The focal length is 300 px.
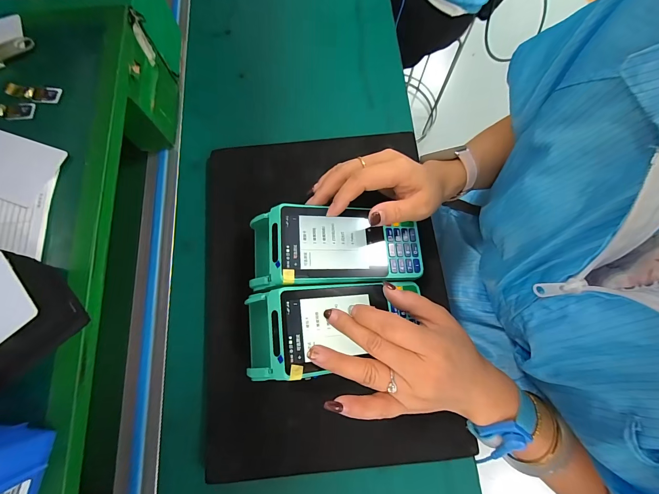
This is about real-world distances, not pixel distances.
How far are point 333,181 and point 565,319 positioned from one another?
0.212 meters

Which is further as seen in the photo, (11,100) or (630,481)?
(11,100)

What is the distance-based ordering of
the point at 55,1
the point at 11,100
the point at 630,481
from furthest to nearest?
the point at 55,1 > the point at 11,100 > the point at 630,481

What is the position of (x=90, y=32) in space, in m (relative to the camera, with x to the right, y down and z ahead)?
(-0.227, -0.205, 0.283)

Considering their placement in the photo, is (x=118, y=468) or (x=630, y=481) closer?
(x=630, y=481)

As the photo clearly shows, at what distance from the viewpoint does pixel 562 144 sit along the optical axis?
246 mm

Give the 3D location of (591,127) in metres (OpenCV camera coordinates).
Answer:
(0.200, -0.091, 0.228)

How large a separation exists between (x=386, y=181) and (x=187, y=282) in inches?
9.75

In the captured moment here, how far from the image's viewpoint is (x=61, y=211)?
24.2 centimetres

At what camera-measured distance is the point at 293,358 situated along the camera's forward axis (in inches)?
9.67

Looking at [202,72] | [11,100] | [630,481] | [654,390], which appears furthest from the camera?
[202,72]

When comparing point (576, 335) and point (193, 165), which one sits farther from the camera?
point (193, 165)

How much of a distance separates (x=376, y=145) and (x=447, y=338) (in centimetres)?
24.1

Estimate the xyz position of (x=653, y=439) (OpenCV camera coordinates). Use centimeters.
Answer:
(19.5, 11.6, 17.9)

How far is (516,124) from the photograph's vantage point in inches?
12.82

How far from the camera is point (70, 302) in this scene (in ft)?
0.682

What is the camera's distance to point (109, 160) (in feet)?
0.844

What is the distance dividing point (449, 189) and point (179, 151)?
32.3 cm

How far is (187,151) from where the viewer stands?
374mm

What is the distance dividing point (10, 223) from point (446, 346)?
0.348 metres

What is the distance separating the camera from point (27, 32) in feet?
0.952

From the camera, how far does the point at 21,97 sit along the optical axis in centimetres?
26.7

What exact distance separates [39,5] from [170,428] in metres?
0.449
